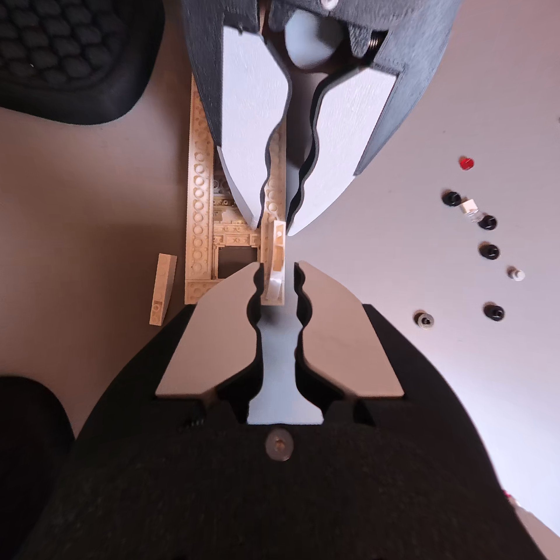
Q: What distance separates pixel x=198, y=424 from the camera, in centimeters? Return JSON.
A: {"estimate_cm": 6.2}
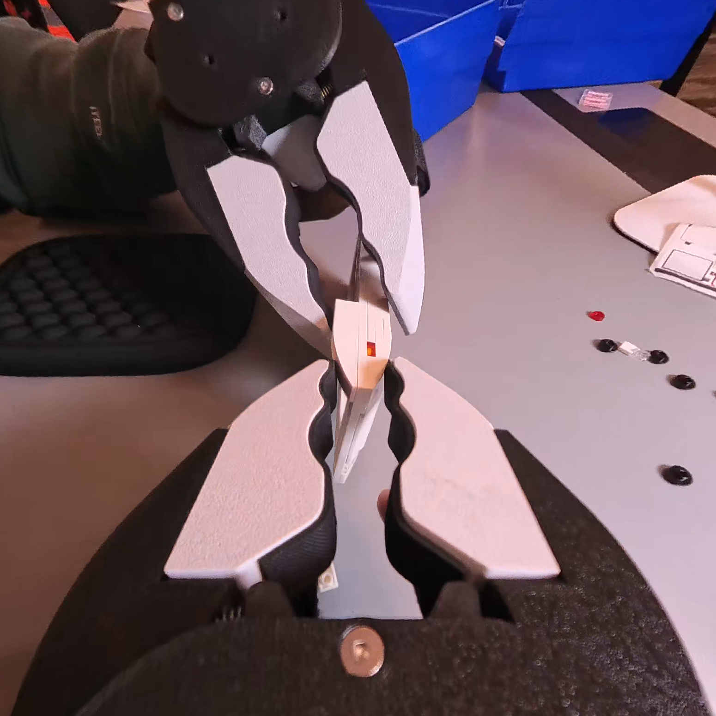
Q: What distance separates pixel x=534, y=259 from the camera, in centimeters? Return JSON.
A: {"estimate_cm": 30.5}
